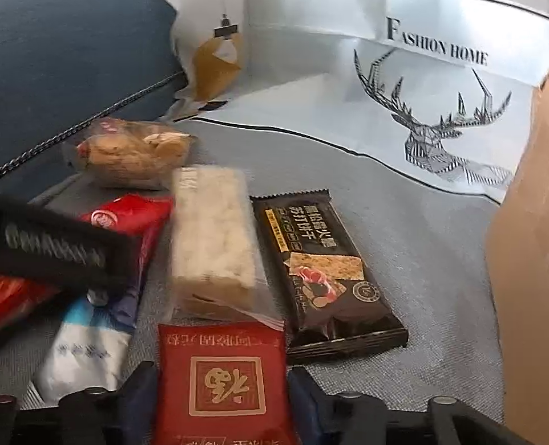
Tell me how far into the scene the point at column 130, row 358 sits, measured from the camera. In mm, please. 161 mm, roughly.
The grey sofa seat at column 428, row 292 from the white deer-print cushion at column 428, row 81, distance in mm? I'd say 326 mm.
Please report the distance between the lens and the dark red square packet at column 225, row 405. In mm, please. It's 110 mm away.
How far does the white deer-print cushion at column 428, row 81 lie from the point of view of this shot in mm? About 458 mm.
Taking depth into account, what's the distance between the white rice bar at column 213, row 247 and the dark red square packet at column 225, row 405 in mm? Straight line: 96 mm.
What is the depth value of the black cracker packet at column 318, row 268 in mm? Roughly 206 mm from the viewpoint.
